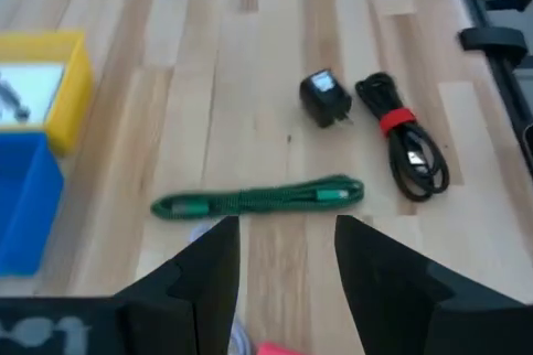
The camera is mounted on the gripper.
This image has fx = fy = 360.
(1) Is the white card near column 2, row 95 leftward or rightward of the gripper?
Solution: I'd say left.
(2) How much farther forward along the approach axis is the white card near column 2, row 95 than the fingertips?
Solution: It's 0.239 m.
